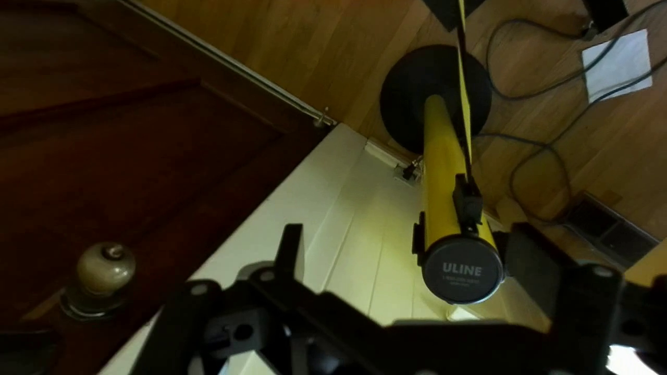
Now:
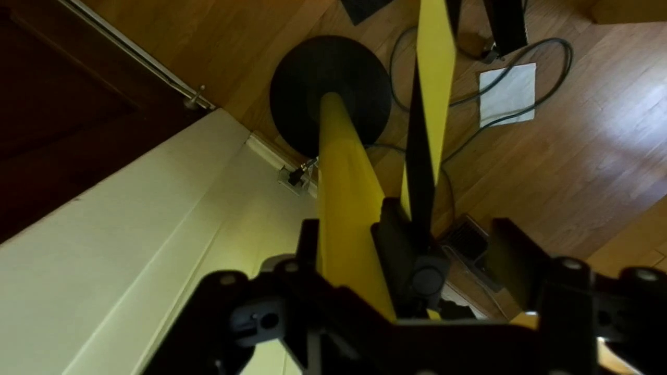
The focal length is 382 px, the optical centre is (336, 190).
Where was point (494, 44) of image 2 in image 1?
[591, 21]
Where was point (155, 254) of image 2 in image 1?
[315, 235]
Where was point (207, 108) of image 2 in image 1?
[331, 124]
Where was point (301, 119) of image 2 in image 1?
[409, 122]
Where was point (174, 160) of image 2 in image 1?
[315, 169]
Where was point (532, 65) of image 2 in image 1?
[642, 32]
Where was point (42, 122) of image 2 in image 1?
[234, 154]
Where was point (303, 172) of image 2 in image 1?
[415, 167]
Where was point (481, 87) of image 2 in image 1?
[585, 64]
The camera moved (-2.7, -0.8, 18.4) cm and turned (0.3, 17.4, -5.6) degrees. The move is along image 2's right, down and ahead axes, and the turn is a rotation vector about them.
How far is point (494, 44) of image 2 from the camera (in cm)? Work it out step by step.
Match in image 1: (591, 21)
Lens distortion: small
Corrected for the turn = (591, 21) rotated by (-0.3, -17.4, 5.6) degrees = (460, 63)
Disparity in x = 460 − 494 = -34 px
Pixels from centre = 460 − 336 = 124 px
Depth = (focal length × move right − pixels from centre × move ahead) ÷ disparity = (382 × (-2.7) − 124 × 18.4) ÷ (-34) = (-1031.4 − 2281.6) ÷ (-34) = -3313 ÷ (-34) = 97.4 cm
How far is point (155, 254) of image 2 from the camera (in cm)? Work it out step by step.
Match in image 1: (315, 235)
Lens distortion: small
Corrected for the turn = (315, 235) rotated by (-0.3, -17.4, 5.6) degrees = (188, 232)
Disparity in x = 188 − 155 = 33 px
Pixels from centre = 188 − 336 = -148 px
Depth = (focal length × move right − pixels from centre × move ahead) ÷ disparity = (382 × (-2.7) − (-148) × 18.4) ÷ 33 = (-1031.4 − (-2723.2)) ÷ 33 = 1691.8 ÷ 33 = 51.3 cm
